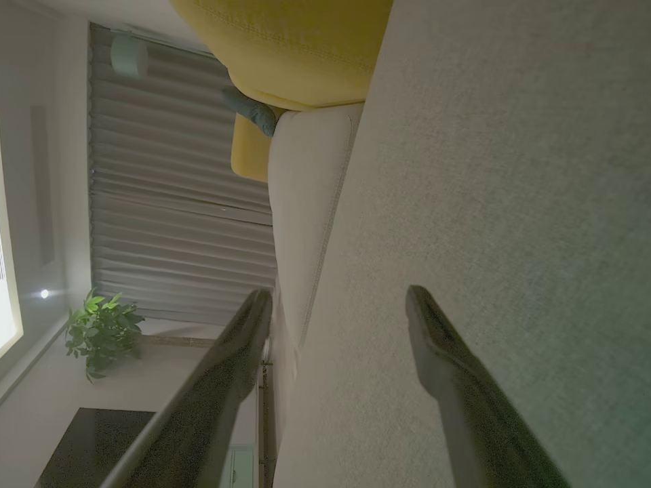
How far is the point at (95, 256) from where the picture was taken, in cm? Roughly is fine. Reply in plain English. From the viewpoint of this photo, the point at (95, 256) is 373 cm away.
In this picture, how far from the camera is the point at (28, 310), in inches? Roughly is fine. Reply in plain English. From the lens, the point at (28, 310) is about 124 in away.
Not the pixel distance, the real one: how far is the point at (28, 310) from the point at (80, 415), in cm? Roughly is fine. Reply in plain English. In the real scene, the point at (28, 310) and the point at (80, 415) are separated by 127 cm, point to point.
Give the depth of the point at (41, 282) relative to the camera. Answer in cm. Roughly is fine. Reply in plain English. The range from the camera to the point at (41, 282) is 333 cm.
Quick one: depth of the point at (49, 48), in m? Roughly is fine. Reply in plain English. From where the picture was taken, the point at (49, 48) is about 2.93 m away.
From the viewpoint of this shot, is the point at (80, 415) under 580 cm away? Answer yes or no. yes
